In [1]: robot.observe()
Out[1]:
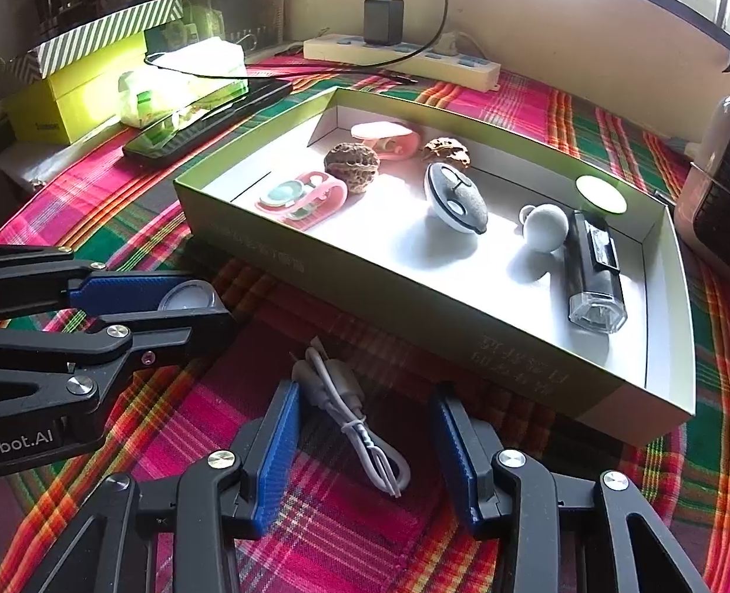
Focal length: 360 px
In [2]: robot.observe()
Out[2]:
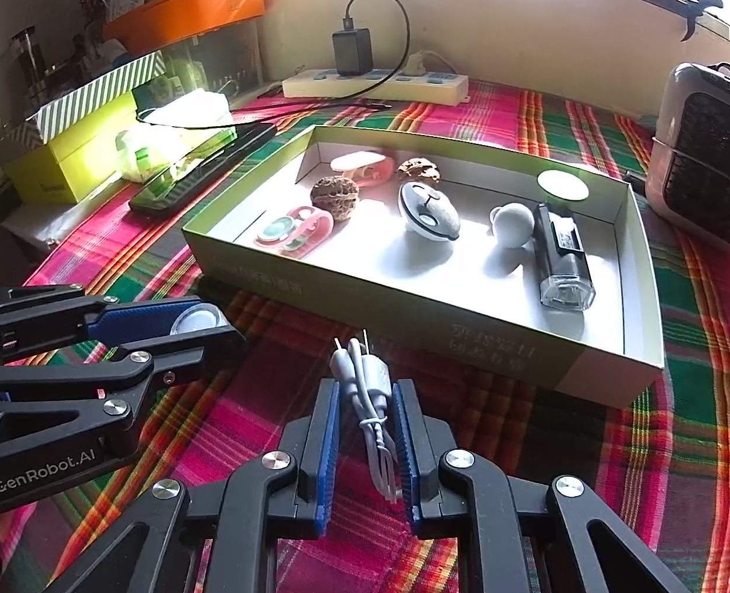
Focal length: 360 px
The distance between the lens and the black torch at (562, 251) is 161 mm.
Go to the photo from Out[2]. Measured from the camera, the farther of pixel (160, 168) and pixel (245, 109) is pixel (245, 109).
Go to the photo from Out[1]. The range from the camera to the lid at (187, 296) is 133 mm.
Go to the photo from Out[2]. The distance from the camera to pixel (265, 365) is 163 mm.
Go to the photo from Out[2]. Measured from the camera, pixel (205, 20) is 360 mm away.
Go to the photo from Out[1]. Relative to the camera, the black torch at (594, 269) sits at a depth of 141 mm.
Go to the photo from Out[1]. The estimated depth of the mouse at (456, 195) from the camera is 172 mm.
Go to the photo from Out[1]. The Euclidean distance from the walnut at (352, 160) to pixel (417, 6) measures 427 mm.
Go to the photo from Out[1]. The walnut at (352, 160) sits 182 mm from the camera.
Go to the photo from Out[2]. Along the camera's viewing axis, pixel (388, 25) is 442 mm out.
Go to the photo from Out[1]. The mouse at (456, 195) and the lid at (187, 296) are 133 mm apart.
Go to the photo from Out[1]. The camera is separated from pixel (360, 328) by 145 mm.
